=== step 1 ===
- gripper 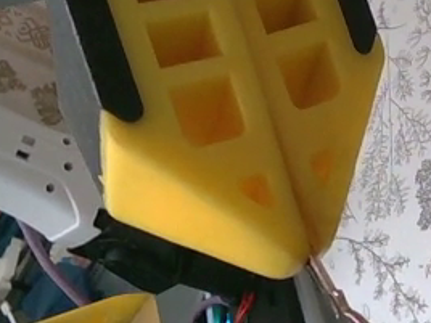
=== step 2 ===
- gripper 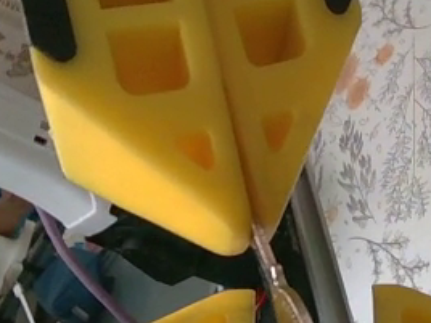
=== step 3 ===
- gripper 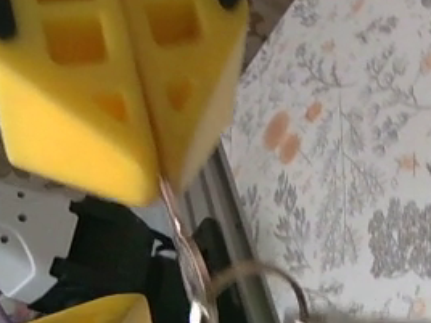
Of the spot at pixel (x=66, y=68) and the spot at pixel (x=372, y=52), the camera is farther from the spot at pixel (x=372, y=52).
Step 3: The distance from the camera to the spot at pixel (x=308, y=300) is 44.6 cm.
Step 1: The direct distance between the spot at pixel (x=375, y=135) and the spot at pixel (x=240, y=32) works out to 36.1 cm.
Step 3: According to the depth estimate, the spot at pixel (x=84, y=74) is 11.5 cm from the camera.
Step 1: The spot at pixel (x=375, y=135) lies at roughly 44.4 cm from the camera.
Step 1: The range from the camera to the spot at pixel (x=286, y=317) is 45.0 cm.
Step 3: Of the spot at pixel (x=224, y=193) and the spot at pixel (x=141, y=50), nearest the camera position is the spot at pixel (x=141, y=50).
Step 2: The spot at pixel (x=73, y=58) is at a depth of 8.8 cm.
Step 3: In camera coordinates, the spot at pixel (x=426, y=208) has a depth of 37.8 cm.
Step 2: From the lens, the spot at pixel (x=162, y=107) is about 9.0 cm away.
